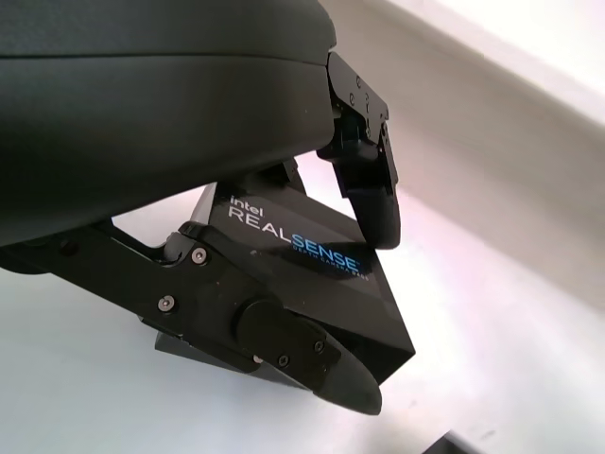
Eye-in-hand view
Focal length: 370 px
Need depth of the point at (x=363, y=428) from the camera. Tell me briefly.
Somewhere near 18.8 centimeters.
